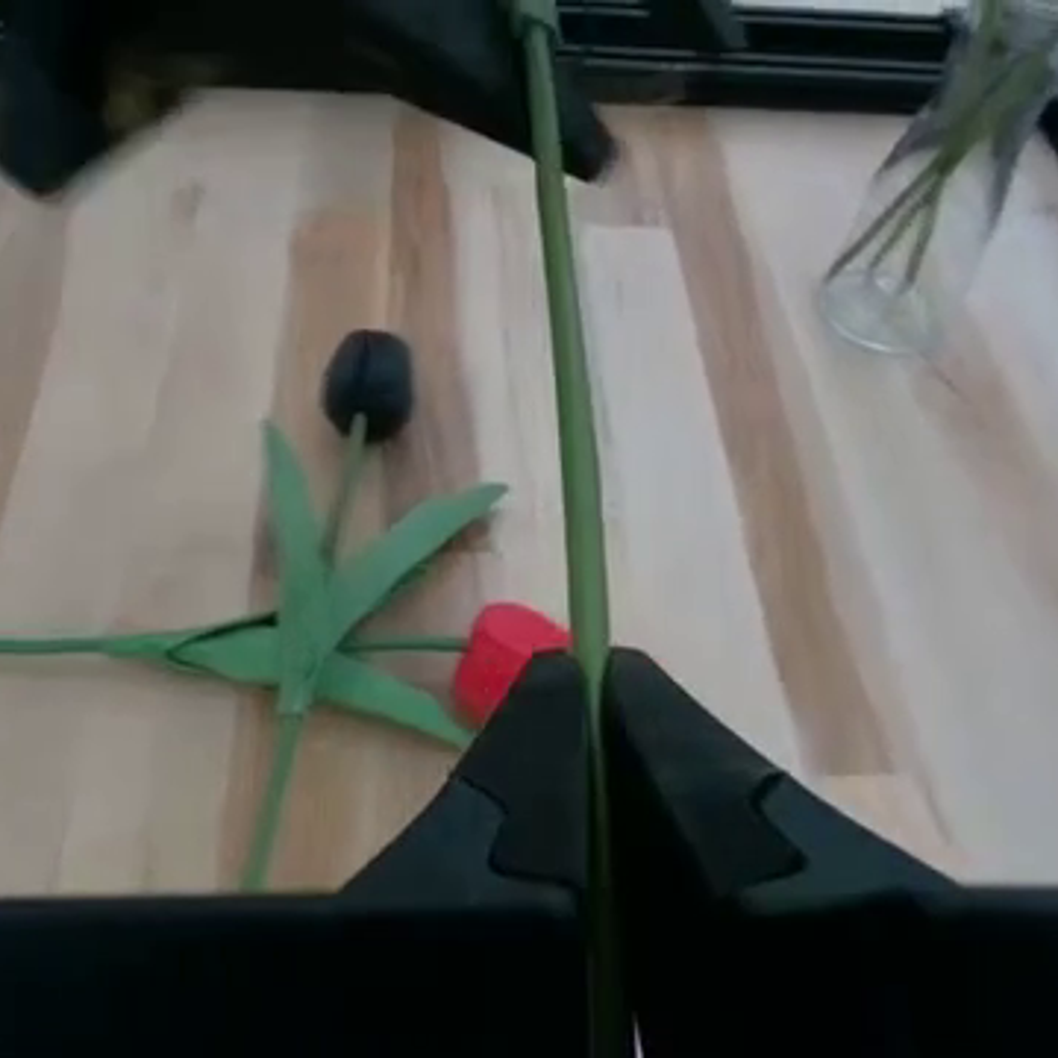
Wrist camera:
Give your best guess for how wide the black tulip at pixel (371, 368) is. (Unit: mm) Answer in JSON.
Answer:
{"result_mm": 32}
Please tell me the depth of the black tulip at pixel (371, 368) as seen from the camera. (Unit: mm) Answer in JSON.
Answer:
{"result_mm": 345}
